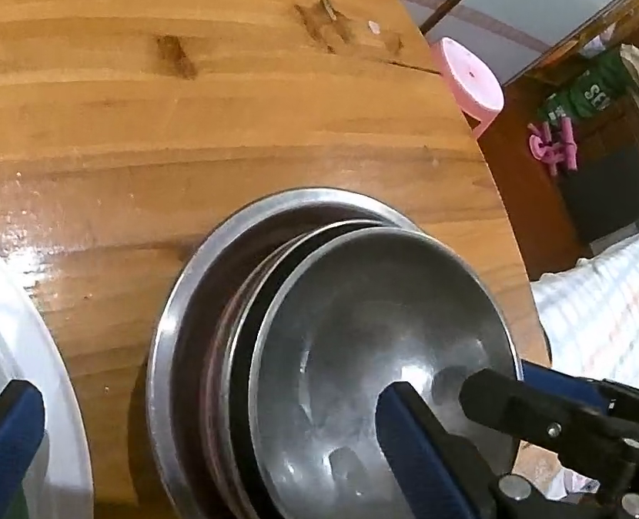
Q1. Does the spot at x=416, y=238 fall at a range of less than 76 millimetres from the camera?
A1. no

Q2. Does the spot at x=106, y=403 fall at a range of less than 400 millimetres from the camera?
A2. yes

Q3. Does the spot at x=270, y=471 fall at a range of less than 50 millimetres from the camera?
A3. no

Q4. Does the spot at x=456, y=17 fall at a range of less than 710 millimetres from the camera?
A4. no

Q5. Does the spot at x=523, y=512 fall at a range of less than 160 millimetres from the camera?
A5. yes

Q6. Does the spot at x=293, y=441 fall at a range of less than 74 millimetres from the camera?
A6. no

